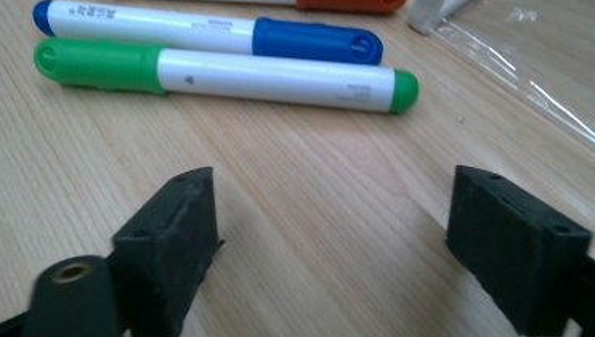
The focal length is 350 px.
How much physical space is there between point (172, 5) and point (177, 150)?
0.078 meters

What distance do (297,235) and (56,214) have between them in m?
0.075

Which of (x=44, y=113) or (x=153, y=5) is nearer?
(x=44, y=113)

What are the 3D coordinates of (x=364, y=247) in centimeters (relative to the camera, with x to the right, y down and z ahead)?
(2.0, 2.4, 10.3)

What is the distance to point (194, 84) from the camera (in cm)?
12.4

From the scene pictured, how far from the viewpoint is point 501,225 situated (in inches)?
2.65

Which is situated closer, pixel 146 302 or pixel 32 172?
pixel 146 302

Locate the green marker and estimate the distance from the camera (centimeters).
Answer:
(222, 73), 12.3 centimeters

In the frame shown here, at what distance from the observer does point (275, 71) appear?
12.1cm

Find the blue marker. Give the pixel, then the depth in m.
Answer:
(206, 34), 0.131 m

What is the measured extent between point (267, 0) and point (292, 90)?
0.178ft

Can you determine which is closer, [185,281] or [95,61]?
[185,281]

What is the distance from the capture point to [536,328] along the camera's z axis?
6.2 centimetres

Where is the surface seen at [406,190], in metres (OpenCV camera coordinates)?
(0.035, 0.007, 0.112)

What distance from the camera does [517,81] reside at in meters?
0.134

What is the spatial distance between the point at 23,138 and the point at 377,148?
124mm

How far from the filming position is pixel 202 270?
8.7 centimetres

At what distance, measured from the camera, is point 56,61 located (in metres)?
0.123

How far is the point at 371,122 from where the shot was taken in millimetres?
125
